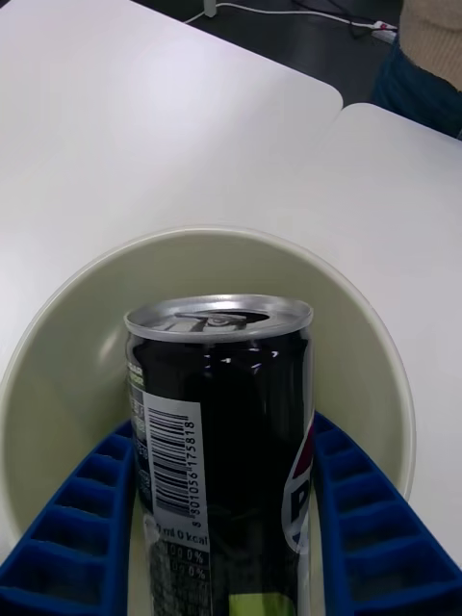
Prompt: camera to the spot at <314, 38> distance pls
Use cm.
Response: 180.2

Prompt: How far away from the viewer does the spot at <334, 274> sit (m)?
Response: 0.210

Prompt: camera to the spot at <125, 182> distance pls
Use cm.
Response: 51.6

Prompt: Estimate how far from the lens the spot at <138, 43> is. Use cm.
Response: 61.5

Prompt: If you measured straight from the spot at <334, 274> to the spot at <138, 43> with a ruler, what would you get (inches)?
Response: 24.4

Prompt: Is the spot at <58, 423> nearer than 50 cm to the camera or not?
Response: yep

